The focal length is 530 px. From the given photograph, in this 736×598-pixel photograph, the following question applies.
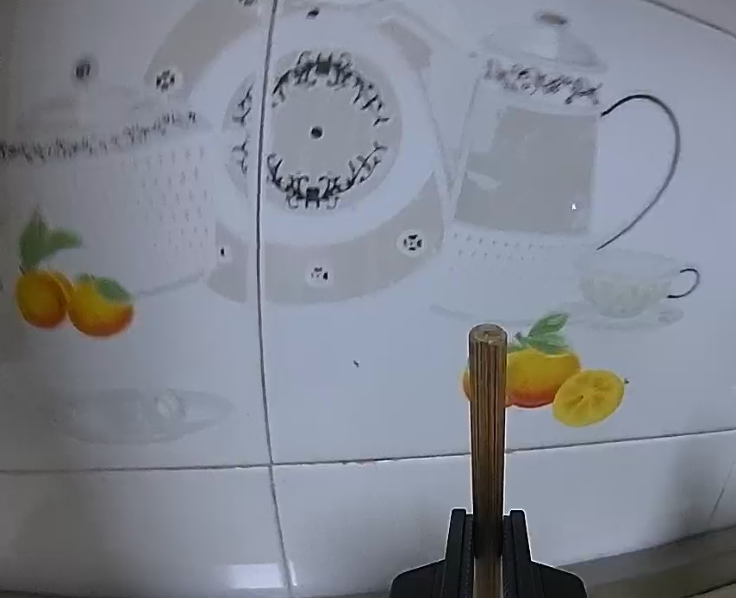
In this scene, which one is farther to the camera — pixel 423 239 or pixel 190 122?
pixel 423 239

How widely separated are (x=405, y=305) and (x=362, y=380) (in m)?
0.04

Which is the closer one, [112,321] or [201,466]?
[112,321]

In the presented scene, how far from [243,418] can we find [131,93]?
0.16 meters

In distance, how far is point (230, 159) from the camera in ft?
0.70

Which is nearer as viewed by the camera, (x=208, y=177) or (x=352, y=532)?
(x=208, y=177)

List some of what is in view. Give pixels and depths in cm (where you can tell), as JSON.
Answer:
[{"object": "wooden chopstick", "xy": [486, 457]}, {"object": "tiled wall", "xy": [354, 180], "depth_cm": 22.3}]

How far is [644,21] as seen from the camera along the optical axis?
0.669ft

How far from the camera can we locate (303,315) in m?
0.24

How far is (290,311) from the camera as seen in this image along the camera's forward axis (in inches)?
9.45

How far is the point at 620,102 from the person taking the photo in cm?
21.8

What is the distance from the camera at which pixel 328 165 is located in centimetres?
21.9

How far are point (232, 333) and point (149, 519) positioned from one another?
12.9 cm

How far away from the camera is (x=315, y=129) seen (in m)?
0.21

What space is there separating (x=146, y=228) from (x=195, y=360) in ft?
0.22

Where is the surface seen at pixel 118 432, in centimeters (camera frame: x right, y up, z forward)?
(-13.3, -6.2, 25.0)

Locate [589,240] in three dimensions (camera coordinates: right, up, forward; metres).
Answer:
(0.105, 0.031, 0.242)

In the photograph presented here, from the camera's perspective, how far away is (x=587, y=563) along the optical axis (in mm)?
327
